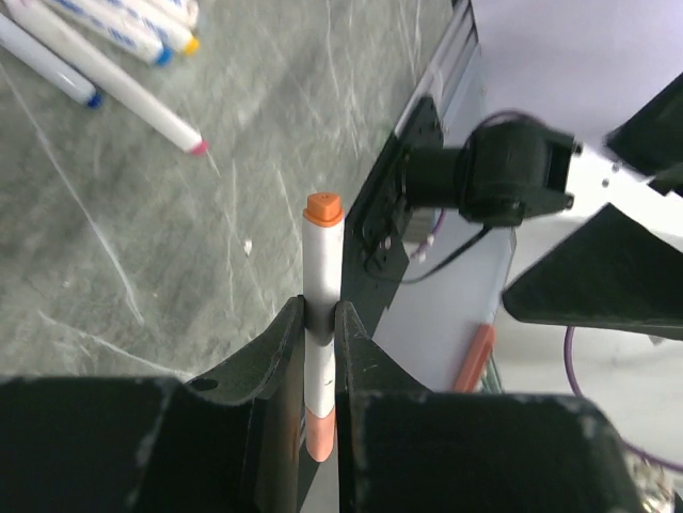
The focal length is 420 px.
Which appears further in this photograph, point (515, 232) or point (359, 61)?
point (515, 232)

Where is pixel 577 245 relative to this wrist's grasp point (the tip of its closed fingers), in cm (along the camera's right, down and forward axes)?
(10.5, -2.3, 2.4)

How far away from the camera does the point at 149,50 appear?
19.3 centimetres

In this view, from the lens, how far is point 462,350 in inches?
27.06

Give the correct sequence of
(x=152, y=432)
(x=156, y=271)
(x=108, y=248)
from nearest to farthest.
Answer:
(x=152, y=432) < (x=108, y=248) < (x=156, y=271)

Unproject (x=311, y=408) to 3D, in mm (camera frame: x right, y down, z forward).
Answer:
(-12, 59, 166)

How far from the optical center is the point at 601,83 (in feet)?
1.841

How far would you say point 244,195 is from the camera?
0.873 feet

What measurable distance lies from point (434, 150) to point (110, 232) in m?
0.301

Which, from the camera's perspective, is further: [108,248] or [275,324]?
[108,248]

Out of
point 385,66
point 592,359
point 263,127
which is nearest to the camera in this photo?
point 263,127

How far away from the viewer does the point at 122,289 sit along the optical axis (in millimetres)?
206

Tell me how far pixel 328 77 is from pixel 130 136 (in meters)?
0.172

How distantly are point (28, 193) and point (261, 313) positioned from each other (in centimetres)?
15.6

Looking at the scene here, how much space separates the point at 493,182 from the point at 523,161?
2.7 cm

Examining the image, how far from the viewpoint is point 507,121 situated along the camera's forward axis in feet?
1.129

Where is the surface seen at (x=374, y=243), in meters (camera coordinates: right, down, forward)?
(0.032, -0.015, 0.390)

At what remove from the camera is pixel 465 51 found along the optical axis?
55.1 cm

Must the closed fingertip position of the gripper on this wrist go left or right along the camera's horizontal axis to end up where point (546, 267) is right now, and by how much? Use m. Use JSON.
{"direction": "right", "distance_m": 0.090}

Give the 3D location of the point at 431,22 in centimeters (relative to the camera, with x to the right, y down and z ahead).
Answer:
(10.2, -26.3, 46.2)

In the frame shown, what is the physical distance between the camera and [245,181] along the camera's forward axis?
26.6cm

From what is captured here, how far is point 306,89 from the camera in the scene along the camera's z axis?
0.995 feet

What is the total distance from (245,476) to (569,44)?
0.649 m

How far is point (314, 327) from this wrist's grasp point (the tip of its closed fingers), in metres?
0.009

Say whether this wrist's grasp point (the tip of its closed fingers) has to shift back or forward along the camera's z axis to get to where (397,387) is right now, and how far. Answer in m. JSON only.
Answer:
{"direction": "back", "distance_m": 0.073}
